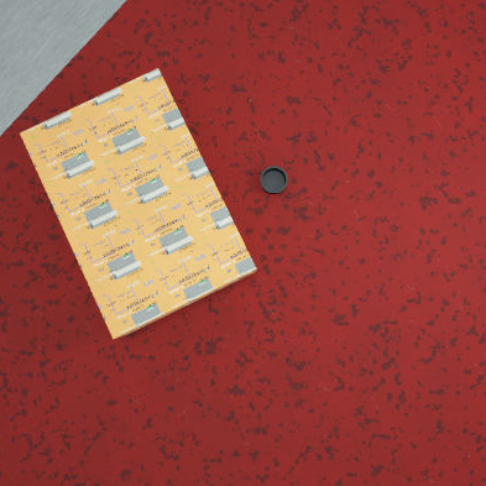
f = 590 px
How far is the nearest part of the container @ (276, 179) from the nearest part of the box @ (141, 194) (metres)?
~0.05 m.
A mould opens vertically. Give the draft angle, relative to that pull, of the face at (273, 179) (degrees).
~89°.
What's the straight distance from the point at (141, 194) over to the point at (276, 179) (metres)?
~0.18 m.
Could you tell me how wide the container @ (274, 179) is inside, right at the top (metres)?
~0.03 m.
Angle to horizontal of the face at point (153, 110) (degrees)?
~0°.
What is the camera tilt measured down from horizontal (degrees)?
~85°.
